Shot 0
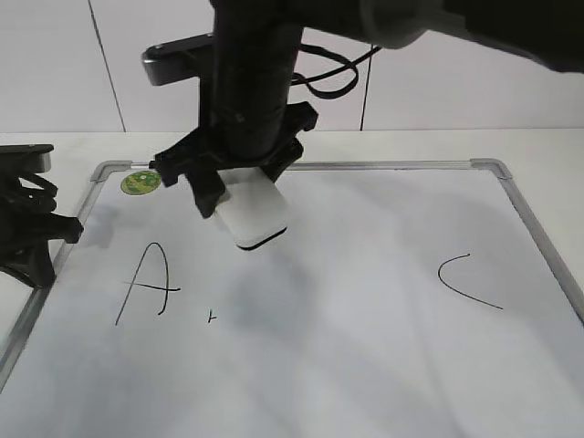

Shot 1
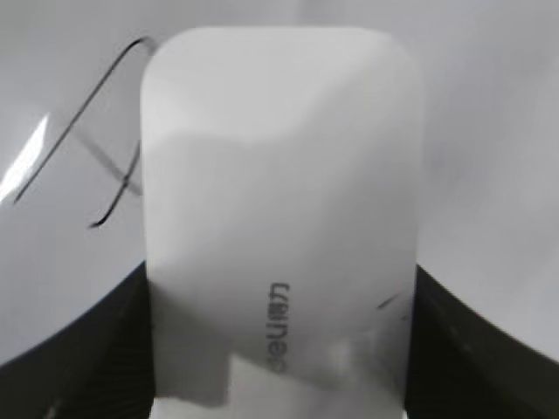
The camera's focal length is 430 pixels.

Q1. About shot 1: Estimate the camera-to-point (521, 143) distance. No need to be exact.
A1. 0.24 metres

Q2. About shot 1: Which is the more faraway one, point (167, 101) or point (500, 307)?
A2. point (500, 307)

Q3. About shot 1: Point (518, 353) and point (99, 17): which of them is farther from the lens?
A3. point (99, 17)

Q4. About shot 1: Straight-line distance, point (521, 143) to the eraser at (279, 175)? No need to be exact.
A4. 0.20 metres

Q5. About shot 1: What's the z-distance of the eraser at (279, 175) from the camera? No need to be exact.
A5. 0.09 metres

